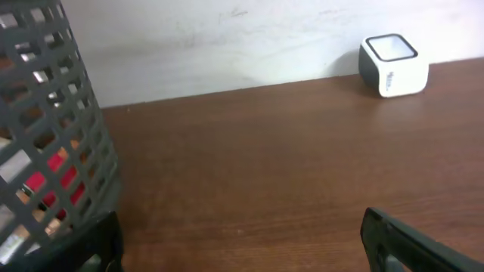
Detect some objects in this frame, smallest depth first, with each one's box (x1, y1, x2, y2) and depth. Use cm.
- red object: [26, 153, 85, 219], 21.3 cm
- gray plastic basket: [0, 0, 120, 259], 24.2 cm
- white and black cube: [358, 34, 429, 97], 45.1 cm

